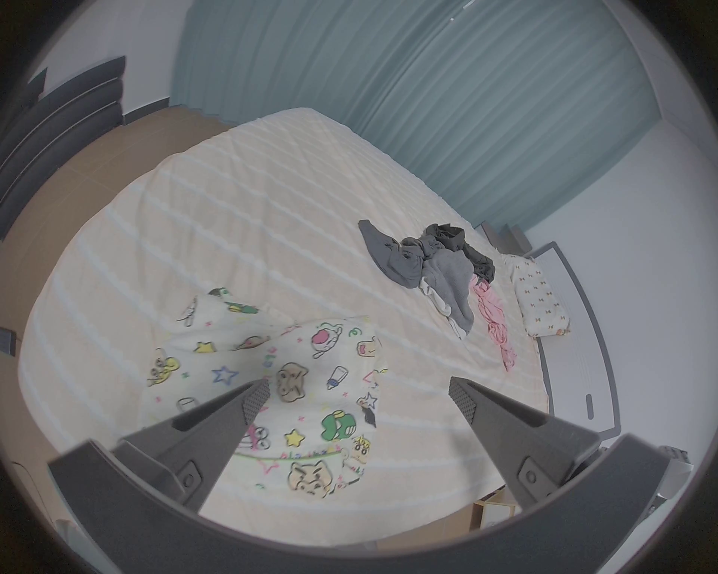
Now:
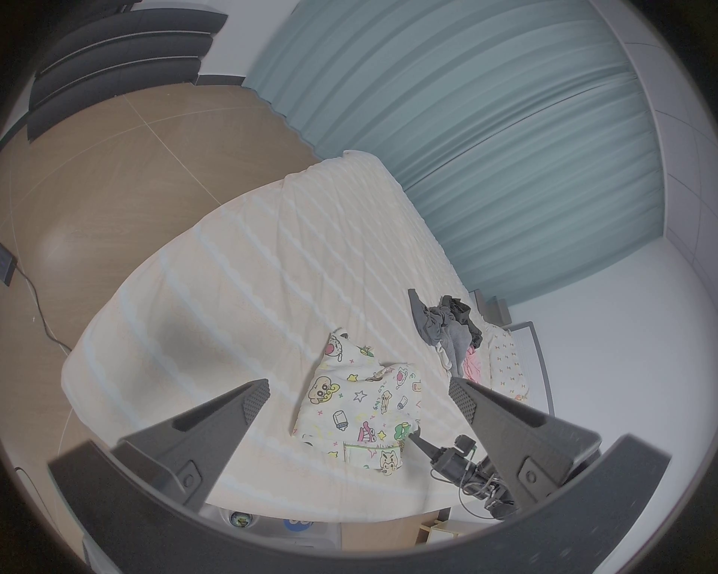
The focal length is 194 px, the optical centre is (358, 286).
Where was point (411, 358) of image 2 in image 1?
[370, 309]
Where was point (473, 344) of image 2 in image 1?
[485, 277]
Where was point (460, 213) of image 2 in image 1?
[432, 138]
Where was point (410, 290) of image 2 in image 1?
[361, 223]
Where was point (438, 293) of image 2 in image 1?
[417, 224]
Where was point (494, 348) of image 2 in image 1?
[518, 280]
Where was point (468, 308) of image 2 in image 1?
[460, 231]
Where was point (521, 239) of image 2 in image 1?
[513, 148]
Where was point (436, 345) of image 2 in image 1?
[421, 286]
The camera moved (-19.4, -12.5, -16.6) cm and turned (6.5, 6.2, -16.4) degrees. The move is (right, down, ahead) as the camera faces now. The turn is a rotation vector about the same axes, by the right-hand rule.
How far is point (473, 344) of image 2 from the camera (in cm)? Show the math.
In image 1: (485, 277)
Lens distortion: too large to triangulate
Depth ≈ 90.2 cm
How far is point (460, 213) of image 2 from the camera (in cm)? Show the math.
In image 1: (432, 138)
Lens distortion: too large to triangulate
Depth ≈ 140.0 cm
